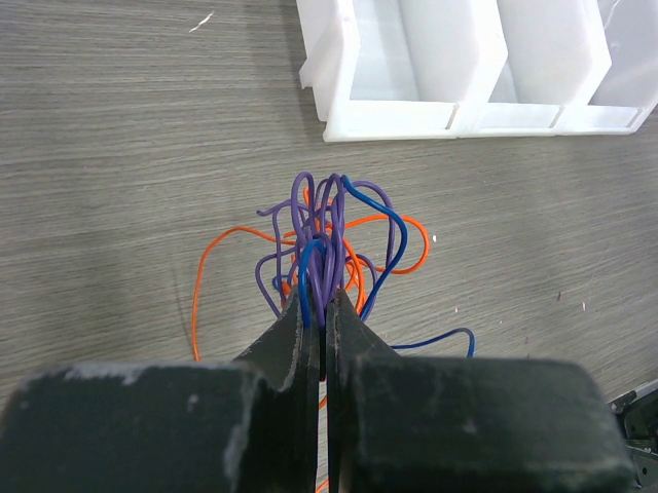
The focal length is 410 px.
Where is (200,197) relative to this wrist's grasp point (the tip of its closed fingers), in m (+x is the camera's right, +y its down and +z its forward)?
(-0.082, -0.052, 0.116)

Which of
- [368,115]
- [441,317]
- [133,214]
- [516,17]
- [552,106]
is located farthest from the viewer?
[516,17]

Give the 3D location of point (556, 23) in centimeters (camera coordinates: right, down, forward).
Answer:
(19.8, -19.7, 34.8)

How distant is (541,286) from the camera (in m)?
0.375

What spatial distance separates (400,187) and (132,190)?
19.8 centimetres

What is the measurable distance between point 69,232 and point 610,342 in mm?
476

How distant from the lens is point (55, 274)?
227 millimetres

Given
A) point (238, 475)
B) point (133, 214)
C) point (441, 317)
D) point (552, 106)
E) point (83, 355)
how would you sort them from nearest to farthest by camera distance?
point (238, 475) → point (83, 355) → point (133, 214) → point (441, 317) → point (552, 106)

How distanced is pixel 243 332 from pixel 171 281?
56 millimetres

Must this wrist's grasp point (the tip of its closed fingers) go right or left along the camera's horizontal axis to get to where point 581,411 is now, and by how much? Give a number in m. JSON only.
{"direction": "right", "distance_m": 0.023}

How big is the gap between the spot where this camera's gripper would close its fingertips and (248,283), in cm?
13.0

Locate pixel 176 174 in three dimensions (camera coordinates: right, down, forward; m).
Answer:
(-0.100, -0.049, 0.262)

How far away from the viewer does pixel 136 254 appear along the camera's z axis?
245mm

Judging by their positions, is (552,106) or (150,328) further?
(552,106)

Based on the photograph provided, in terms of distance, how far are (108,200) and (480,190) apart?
0.973ft

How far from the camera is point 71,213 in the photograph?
235 mm

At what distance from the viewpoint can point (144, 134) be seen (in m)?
0.258

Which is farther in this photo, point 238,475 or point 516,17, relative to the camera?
point 516,17

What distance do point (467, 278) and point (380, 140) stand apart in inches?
5.40

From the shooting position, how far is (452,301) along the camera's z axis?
333 mm

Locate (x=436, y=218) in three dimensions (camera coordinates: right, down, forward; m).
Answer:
(0.089, -0.026, 0.339)

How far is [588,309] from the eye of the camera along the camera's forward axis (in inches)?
15.60

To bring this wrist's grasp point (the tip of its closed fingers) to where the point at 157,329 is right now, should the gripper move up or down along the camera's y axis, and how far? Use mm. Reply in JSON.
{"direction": "down", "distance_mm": 31}

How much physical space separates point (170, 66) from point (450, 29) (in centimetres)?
20.5

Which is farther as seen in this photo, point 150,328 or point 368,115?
point 368,115

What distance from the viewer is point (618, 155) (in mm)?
454

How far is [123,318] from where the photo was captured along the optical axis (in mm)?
237
